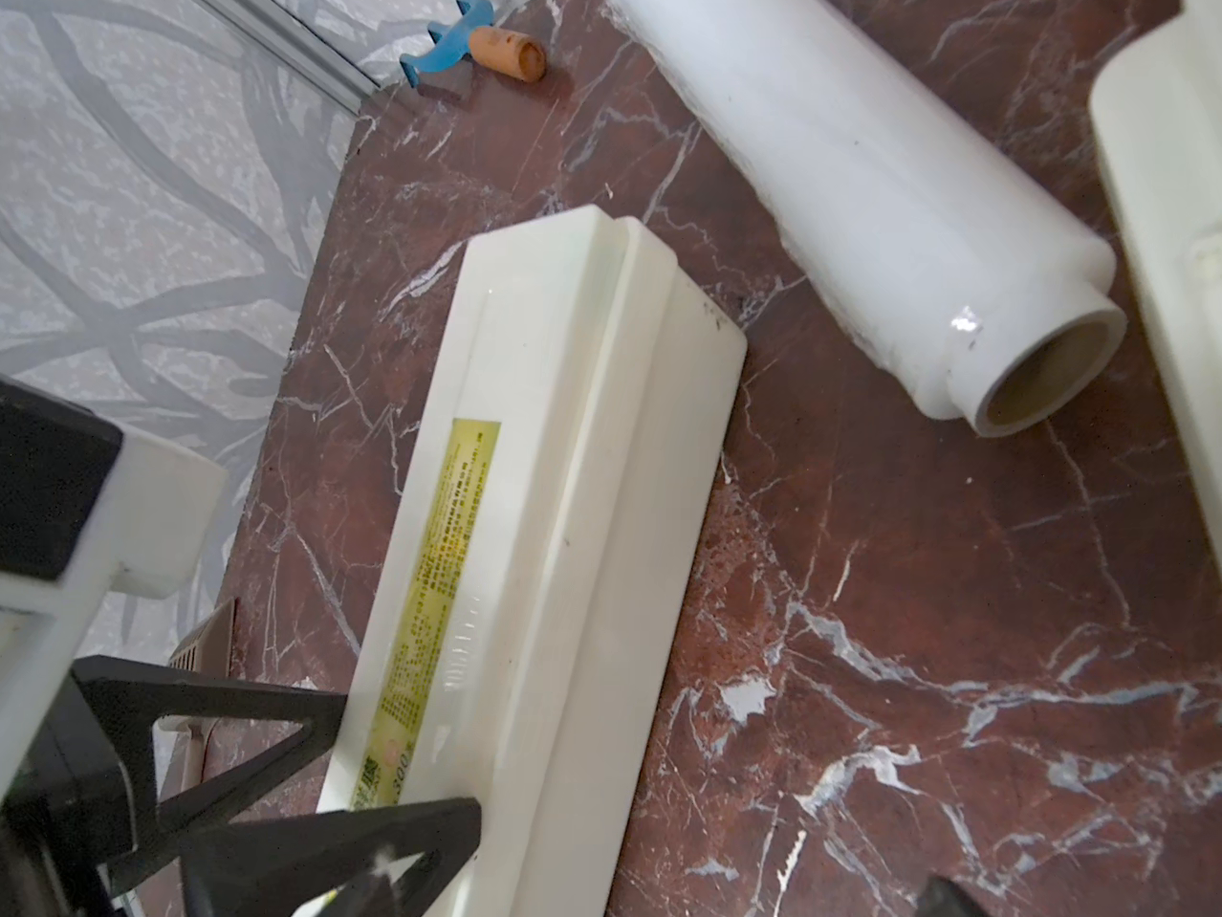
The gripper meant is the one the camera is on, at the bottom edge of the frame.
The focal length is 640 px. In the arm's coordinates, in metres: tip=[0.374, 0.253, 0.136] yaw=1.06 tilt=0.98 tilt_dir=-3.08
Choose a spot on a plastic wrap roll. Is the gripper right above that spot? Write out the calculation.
Plastic wrap roll: pixel (962, 273)
Where the gripper would land: (920, 833)
Error right in the picture ~ 0.042 m
Error up in the picture ~ 0.127 m
Picture right, in the arm's axes = (cos(yaw), sin(yaw)) = (cos(1.06), sin(1.06)) = (0.489, 0.872)
Picture up, in the arm's axes = (-sin(yaw), cos(yaw)) = (-0.872, 0.489)
Move = error right * picture right + error up * picture up = 0.042 * (0.489, 0.872) + 0.127 * (-0.872, 0.489) = (-0.090, 0.099) m
New position = tip + move = (0.374, 0.253) + (-0.090, 0.099) = (0.284, 0.352) m
Distance to move = sqrt((-0.090)**2 + 0.099**2) = 0.134 m
Lined up (within 0.02 m)? 0.134 >= 0.02, so no
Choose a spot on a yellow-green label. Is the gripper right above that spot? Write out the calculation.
Yellow-green label: pixel (470, 437)
Where the gripper would land: (920, 833)
Error right in the picture ~ -0.104 m
Error up in the picture ~ 0.114 m
Picture right, in the arm's axes = (cos(yaw), sin(yaw)) = (cos(1.06), sin(1.06)) = (0.489, 0.872)
Picture up, in the arm's axes = (-sin(yaw), cos(yaw)) = (-0.872, 0.489)
Move = error right * picture right + error up * picture up = -0.104 * (0.489, 0.872) + 0.114 * (-0.872, 0.489) = (-0.150, -0.035) m
New position = tip + move = (0.374, 0.253) + (-0.150, -0.035) = (0.224, 0.218) m
Distance to move = sqrt((-0.150)**2 + (-0.035)**2) = 0.154 m
Lined up (within 0.02 m)? 0.154 >= 0.02, so no
